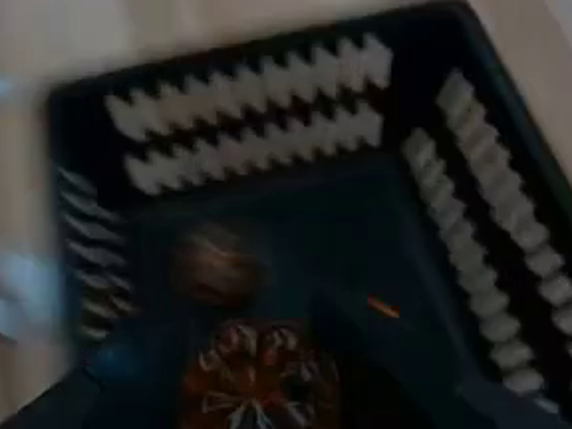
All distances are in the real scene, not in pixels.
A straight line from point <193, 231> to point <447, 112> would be 0.08 meters long.
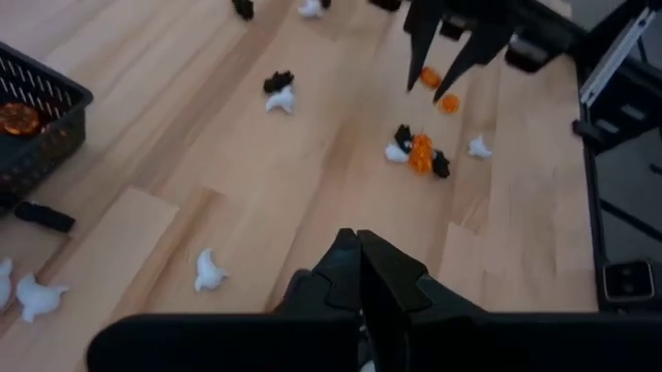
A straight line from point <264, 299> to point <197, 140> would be 0.15 meters long.
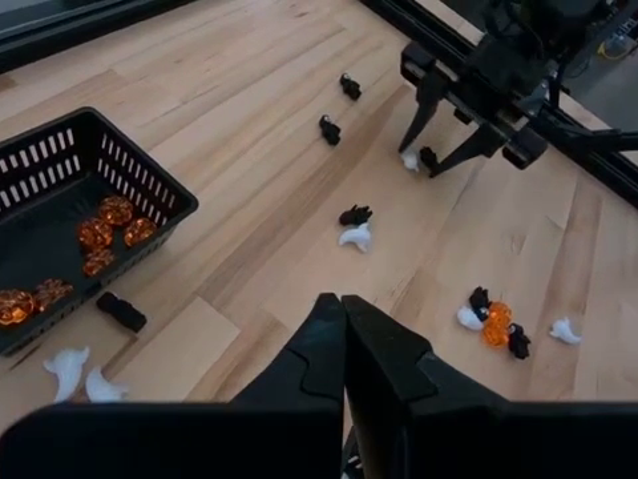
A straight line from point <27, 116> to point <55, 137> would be 0.08 meters long.
